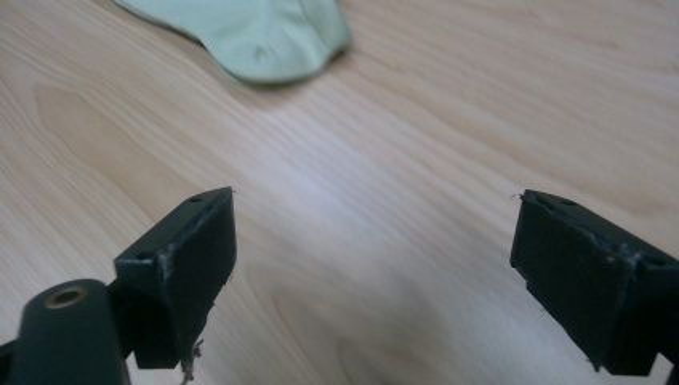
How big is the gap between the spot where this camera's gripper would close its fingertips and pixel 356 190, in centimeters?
4.1

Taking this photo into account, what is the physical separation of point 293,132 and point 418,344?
0.107 m

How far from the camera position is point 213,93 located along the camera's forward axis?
0.594 feet

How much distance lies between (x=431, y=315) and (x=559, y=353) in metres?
0.045

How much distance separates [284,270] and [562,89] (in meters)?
0.174

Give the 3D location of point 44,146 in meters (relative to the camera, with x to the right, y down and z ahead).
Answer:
(-0.139, -0.021, 0.163)

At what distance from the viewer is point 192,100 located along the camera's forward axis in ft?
0.587

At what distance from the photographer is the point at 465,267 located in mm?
135

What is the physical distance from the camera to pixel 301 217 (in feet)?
0.477

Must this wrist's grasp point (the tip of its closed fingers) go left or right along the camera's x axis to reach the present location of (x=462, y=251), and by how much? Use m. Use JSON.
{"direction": "right", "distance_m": 0.040}

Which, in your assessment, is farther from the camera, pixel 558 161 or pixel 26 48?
pixel 26 48

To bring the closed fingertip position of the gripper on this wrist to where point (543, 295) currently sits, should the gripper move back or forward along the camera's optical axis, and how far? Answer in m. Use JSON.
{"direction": "back", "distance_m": 0.030}

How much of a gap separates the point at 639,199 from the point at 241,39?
8.31 inches

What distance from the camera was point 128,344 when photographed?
6.2 cm

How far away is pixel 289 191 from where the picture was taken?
152mm

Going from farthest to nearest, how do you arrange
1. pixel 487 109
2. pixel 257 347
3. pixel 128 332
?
pixel 487 109
pixel 257 347
pixel 128 332

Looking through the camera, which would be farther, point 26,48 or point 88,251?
point 26,48

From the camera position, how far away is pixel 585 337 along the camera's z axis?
71mm

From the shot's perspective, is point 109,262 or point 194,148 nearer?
point 109,262

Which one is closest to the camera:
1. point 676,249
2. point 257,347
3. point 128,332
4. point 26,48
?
point 128,332

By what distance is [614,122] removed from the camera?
0.175 meters

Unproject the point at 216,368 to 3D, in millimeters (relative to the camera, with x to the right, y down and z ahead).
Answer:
(-41, 59, 117)

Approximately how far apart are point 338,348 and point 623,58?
226 mm

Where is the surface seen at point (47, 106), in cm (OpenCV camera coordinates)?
(-14.9, -4.4, 17.6)

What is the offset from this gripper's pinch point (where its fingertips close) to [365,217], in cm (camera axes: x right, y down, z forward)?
(0.2, 0.4, 3.3)

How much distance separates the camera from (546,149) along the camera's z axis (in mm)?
165

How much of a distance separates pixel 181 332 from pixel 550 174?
160 mm
